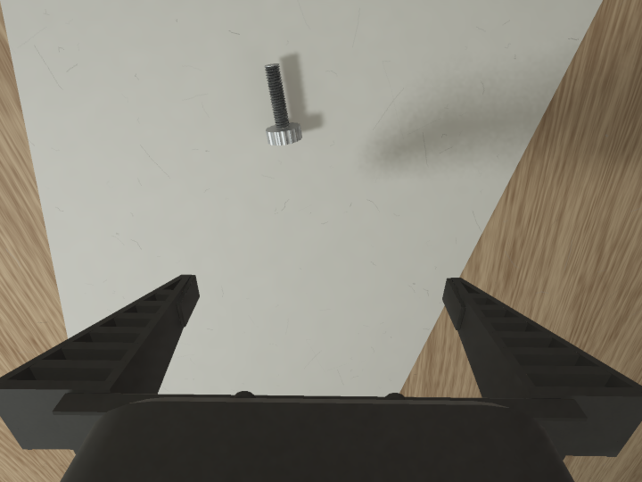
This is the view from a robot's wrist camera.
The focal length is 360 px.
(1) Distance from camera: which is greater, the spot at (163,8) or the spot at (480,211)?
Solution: My answer is the spot at (480,211).
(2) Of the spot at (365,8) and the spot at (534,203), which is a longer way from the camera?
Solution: My answer is the spot at (534,203).
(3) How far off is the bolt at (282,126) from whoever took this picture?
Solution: It's roughly 19.2 centimeters from the lens.
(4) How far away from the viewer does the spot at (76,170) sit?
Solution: Estimated at 21.7 centimeters.
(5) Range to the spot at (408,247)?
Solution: Close to 24.9 centimeters.
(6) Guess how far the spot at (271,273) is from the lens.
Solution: Depth: 25.9 centimeters.
